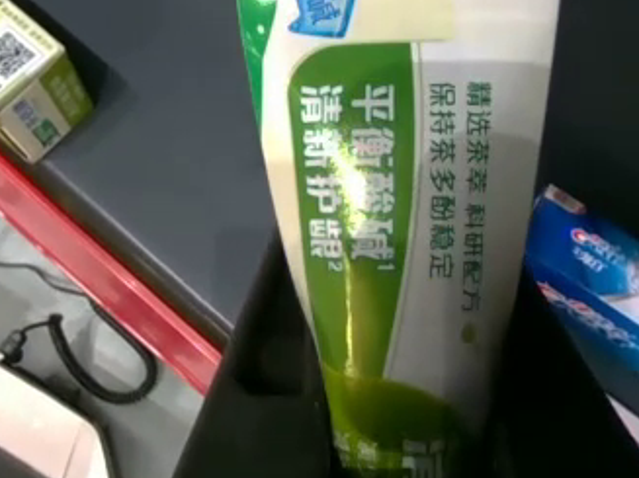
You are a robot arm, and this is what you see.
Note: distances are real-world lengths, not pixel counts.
* **point-to-point distance the spot at pixel (x=563, y=289)–the spot at pixel (x=165, y=63):** 19.9 centimeters
* **closest between the spot at pixel (x=610, y=229) and the spot at pixel (x=163, y=418):** the spot at pixel (x=610, y=229)
* **measured depth of the spot at pixel (x=165, y=63):** 29.4 centimeters
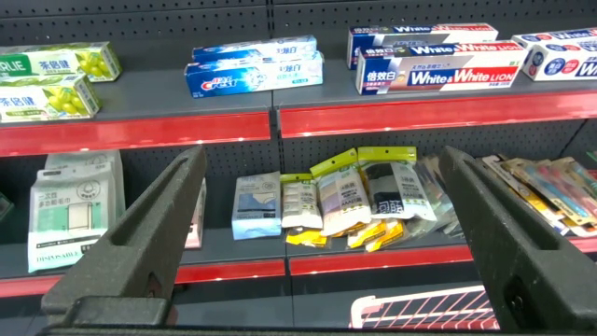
* **point-to-point distance the spot at pixel (x=157, y=82)–the light blue boxes near (x=254, y=76):** 16.9 centimeters
* **closest between the spot at pixel (x=356, y=49) and the spot at pixel (x=360, y=147):** the spot at pixel (x=356, y=49)
* **measured depth of the light blue boxes near (x=254, y=76):** 44.7 centimeters
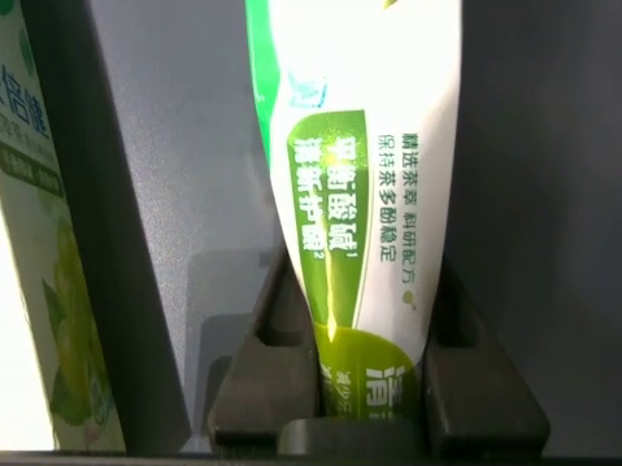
* **point-to-point distance the spot at pixel (x=501, y=265)–the box near (x=357, y=195):** 12.3 centimeters
* **closest between the spot at pixel (x=501, y=265) and the box near (x=357, y=195):** the box near (x=357, y=195)
* **measured depth of the spot at pixel (x=614, y=393):** 17.6 centimeters
